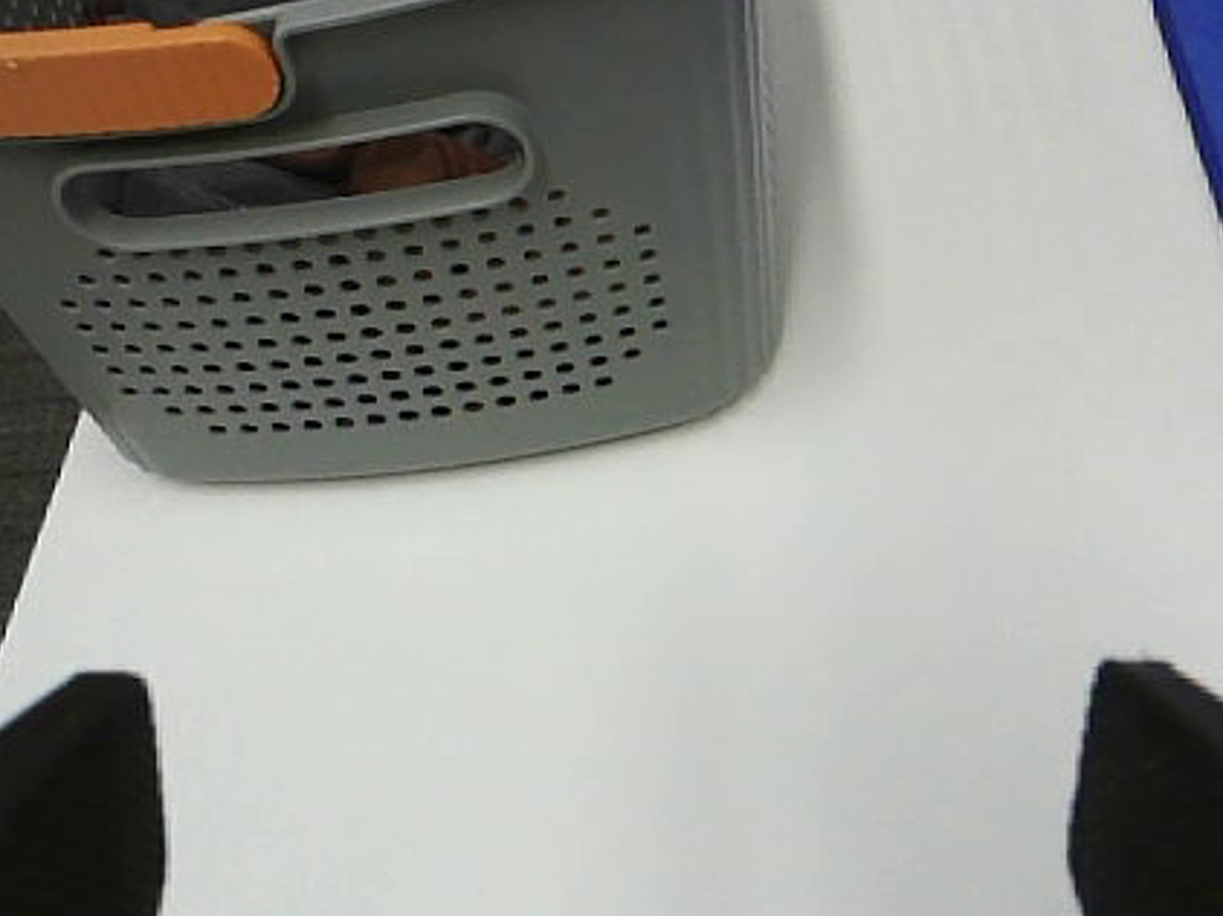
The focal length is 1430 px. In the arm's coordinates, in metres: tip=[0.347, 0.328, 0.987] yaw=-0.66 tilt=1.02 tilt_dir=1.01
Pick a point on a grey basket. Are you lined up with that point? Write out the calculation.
Grey basket: at (415, 311)
Spot straight below the gripper: below the picture
Gap right in the picture ≈ -0.081 m
Gap up in the picture ≈ 0.213 m
Picture right, in the arm's axes = (cos(yaw), sin(yaw)) = (cos(-0.66), sin(-0.66)) = (0.790, -0.613)
Picture up, in the arm's axes = (-sin(yaw), cos(yaw)) = (0.613, 0.790)
Move = gap right * picture right + gap up * picture up = -0.081 * (0.790, -0.613) + 0.213 * (0.613, 0.790) = (0.067, 0.218) m
Goal = tip + move = (0.347, 0.328) + (0.067, 0.218) = (0.414, 0.546) m
Length of the move = sqrt(0.067^2 + 0.218^2) = 0.228 m
Lined up (within 0.02 m)? 0.228 >= 0.02, so no
